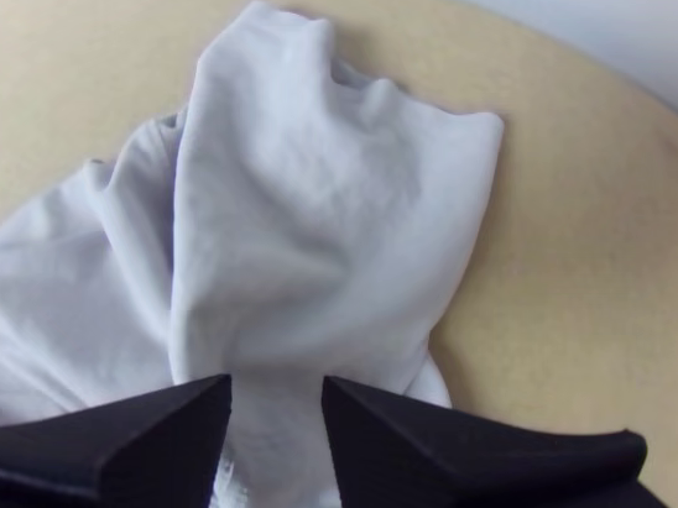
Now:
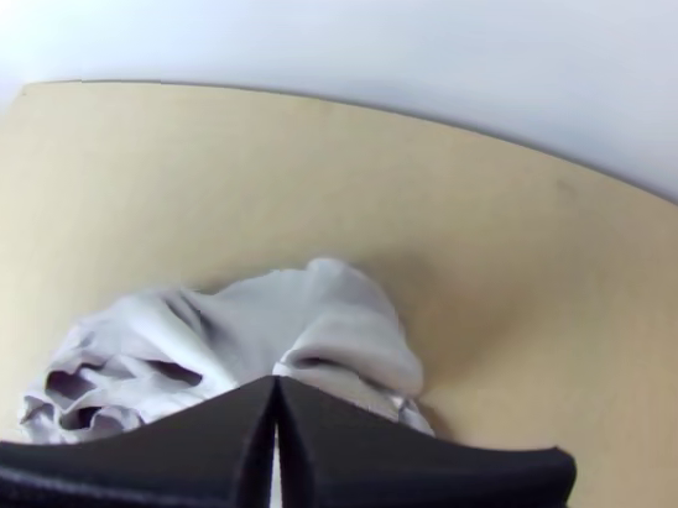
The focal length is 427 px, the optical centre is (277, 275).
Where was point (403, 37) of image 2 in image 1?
out of view
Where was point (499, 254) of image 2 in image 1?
[611, 266]
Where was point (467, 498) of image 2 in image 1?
on the gripper
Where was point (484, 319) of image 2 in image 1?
[590, 391]
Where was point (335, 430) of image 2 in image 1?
on the gripper
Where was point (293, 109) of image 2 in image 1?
out of view
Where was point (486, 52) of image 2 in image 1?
out of view
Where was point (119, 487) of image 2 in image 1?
on the gripper
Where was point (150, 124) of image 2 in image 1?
out of view
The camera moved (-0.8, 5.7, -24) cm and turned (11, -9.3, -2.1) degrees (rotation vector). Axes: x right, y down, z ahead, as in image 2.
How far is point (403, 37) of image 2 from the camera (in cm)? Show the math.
In image 1: out of view, so can't triangulate
Estimated depth ≈ 39.6 cm
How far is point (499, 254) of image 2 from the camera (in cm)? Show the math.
In image 1: (611, 266)
Lens distortion: too large to triangulate
Estimated depth ≈ 39.1 cm
